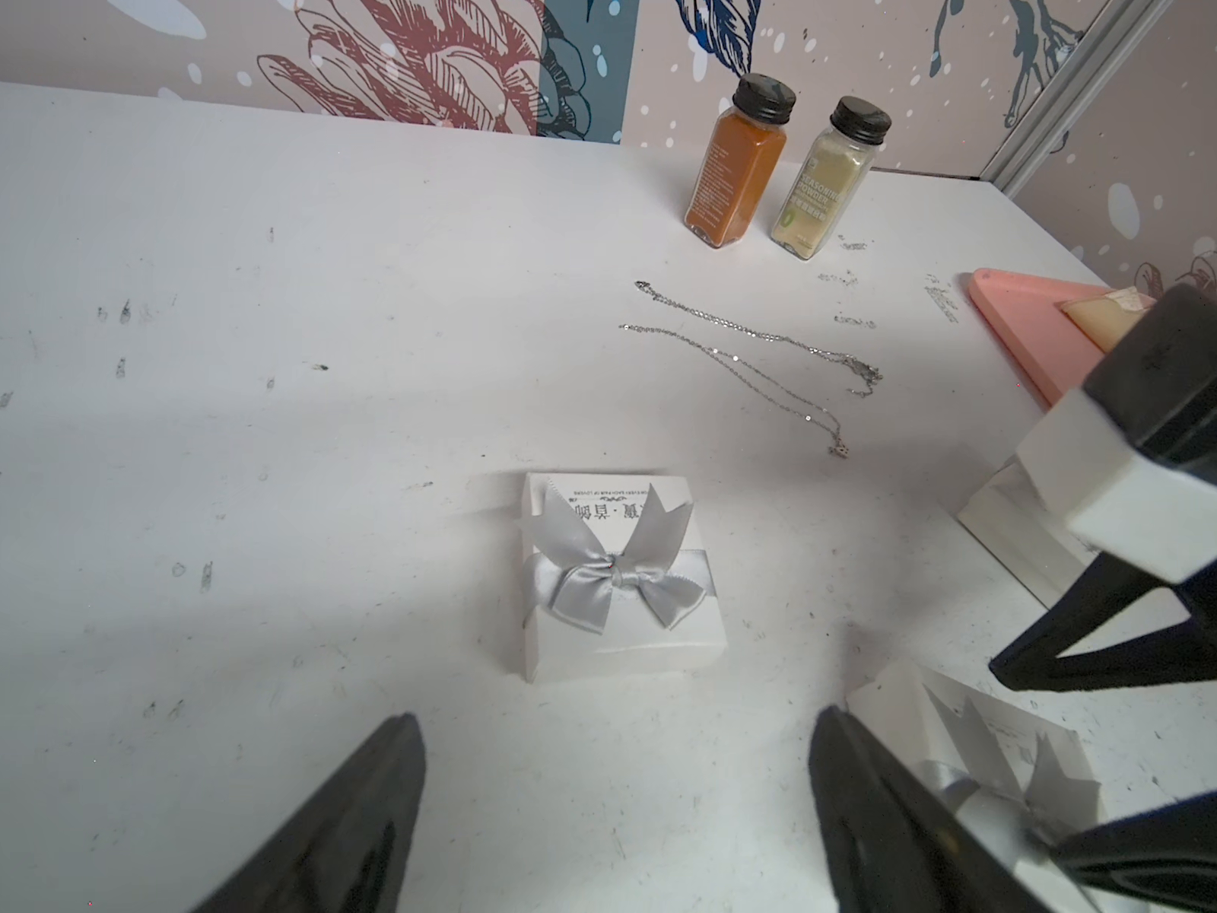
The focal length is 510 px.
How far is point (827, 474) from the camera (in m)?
0.31
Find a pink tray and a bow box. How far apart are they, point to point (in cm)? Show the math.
Pink tray: at (1016, 299), depth ≈ 49.5 cm
Bow box: at (615, 562), depth ≈ 19.9 cm
Gap in the image plane ≈ 42.6 cm
Depth gap = 49.5 - 19.9 = 29.6 cm
Total distance = sqrt(gap in the image plane^2 + depth gap^2) = sqrt(42.6^2 + 29.6^2) = 51.9 cm
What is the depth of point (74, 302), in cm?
25.6
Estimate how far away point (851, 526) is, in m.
0.29
